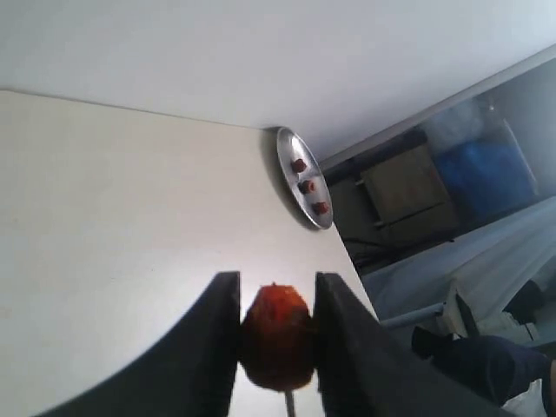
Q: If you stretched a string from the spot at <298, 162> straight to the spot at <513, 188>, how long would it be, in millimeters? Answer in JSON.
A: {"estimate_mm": 3104}
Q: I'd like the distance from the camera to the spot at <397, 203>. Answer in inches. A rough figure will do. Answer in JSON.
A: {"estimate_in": 142}
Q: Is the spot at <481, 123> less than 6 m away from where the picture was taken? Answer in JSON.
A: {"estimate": true}
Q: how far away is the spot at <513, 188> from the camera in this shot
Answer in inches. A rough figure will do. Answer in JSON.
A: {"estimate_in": 131}
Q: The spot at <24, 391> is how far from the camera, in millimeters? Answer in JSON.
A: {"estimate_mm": 248}
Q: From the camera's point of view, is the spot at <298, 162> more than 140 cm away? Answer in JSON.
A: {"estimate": false}
